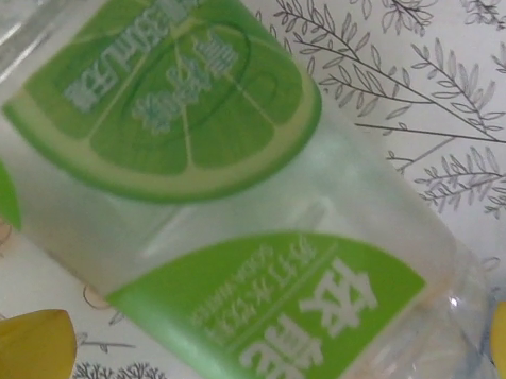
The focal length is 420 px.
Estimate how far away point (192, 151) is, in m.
0.062
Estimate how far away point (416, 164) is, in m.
0.132
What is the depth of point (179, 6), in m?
0.062
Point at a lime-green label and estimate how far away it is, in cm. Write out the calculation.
Position in the image: (195, 132)
Endpoints: (86, 181), (259, 23)
Span in pixels = √((259 - 86)² + (181 - 23)²) = 234 px
Physical span ≈ 3.7 cm
Depth = focal length · physical span / span in pixels = 420 · 3.7 / 234 = 6.6 cm
